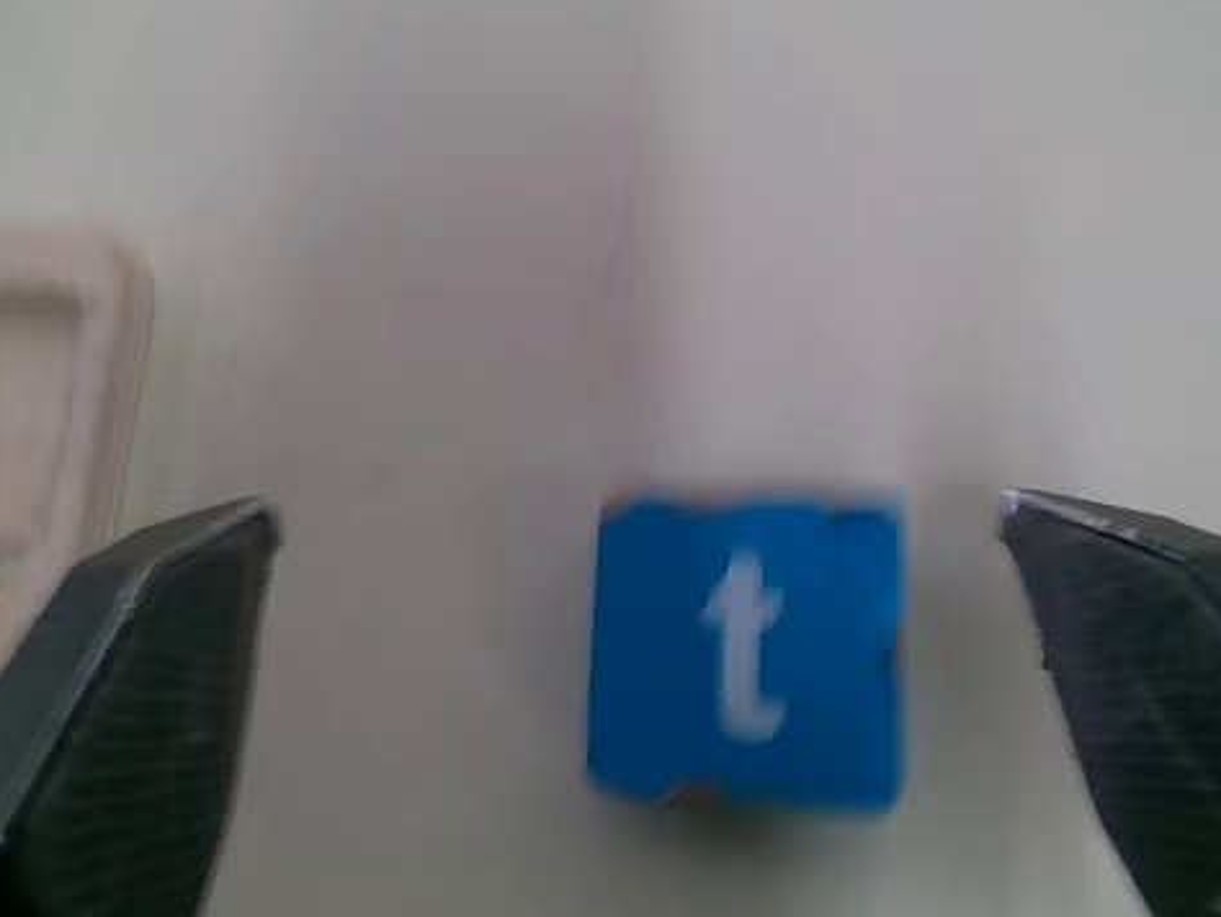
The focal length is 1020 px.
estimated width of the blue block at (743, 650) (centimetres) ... 3
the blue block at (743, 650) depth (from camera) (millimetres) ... 98
